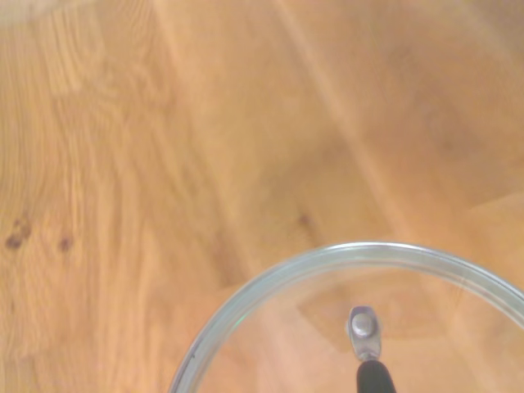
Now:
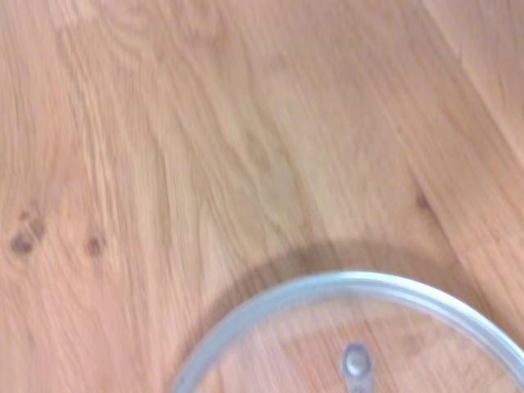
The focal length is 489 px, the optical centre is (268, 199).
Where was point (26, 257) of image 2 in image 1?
[16, 251]
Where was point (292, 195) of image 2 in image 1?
[211, 212]
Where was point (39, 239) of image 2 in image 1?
[26, 239]
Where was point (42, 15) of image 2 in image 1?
[44, 87]
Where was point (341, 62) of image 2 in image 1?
[255, 123]
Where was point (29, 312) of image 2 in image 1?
[13, 289]
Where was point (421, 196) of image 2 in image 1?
[301, 215]
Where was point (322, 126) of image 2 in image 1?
[237, 166]
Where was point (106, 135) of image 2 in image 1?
[81, 169]
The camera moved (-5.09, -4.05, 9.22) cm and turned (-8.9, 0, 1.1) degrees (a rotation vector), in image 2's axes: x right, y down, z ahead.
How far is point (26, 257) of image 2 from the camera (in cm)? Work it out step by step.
Match in image 1: (16, 251)
Lens distortion: small
Corrected for the turn = (16, 251) rotated by (8.9, 0, -1.1) degrees = (18, 180)
Disparity in y = 180 - 257 = -77 px
Pixels from centre = 180 - 199 = -19 px
Depth = (focal length * move down - pixels from centre * move ahead) / disparity = (489 * (-4.05) - (-19) * 9.22) / (-77) = (-1980.45 - (-175.18)) / (-77) = -1805.27 / (-77) = 23.4 cm
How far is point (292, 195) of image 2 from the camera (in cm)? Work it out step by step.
Match in image 1: (211, 212)
Lens distortion: small
Corrected for the turn = (211, 212) rotated by (8.9, 0, -1.1) degrees = (210, 137)
Disparity in x = 210 - 292 = -82 px
Pixels from centre = 210 - 268 = -58 px
Depth = (focal length * move right - pixels from centre * move ahead) / disparity = (489 * (-5.09) - (-58) * 9.22) / (-82) = (-2489.01 - (-534.76)) / (-82) = -1954.25 / (-82) = 23.8 cm
